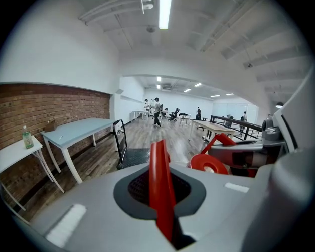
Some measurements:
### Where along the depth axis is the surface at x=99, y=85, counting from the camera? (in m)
1.433 m

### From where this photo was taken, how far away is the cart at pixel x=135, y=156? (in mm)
1294 mm

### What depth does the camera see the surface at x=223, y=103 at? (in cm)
525.2 cm

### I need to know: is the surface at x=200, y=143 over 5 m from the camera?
no

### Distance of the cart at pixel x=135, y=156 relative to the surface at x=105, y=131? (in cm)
157.8 cm

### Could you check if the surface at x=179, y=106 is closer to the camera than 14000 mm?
yes

